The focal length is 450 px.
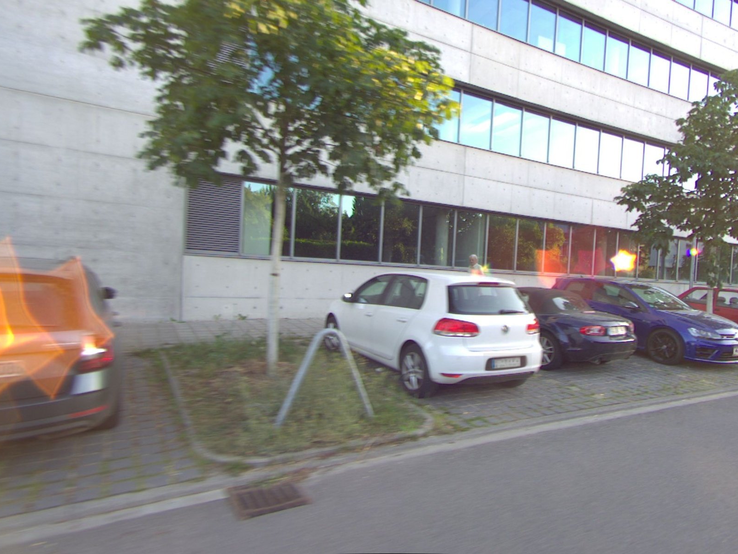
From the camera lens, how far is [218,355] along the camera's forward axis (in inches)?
255

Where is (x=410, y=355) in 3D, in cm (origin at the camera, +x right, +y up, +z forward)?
(50, -90, 540)

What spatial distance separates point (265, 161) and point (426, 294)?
7.81 ft

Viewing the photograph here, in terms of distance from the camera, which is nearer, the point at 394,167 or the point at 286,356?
the point at 394,167

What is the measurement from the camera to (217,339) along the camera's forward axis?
286 inches

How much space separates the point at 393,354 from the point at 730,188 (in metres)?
8.61

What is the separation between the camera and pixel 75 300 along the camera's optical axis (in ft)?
11.8

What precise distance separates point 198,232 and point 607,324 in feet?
28.3

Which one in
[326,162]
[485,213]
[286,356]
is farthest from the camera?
[485,213]

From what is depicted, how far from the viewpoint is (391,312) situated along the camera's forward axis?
5885 millimetres

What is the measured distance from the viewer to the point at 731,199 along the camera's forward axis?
9.12 meters

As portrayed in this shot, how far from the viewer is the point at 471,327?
5.15 m

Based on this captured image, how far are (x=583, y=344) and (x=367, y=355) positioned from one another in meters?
3.28

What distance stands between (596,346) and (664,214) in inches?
209

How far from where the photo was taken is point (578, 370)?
279 inches

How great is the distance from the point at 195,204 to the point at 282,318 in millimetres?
3147

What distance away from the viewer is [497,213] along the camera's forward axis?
14.4m

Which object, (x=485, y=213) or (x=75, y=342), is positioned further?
(x=485, y=213)

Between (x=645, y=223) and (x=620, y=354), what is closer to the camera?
(x=620, y=354)

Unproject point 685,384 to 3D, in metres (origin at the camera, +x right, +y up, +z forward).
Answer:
(4.68, -1.53, 6.43)

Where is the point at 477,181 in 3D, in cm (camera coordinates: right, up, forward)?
(330, 278, 1362)

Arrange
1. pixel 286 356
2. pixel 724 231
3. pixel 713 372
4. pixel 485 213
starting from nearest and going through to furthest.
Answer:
1. pixel 286 356
2. pixel 713 372
3. pixel 724 231
4. pixel 485 213

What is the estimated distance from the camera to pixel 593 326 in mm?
6955
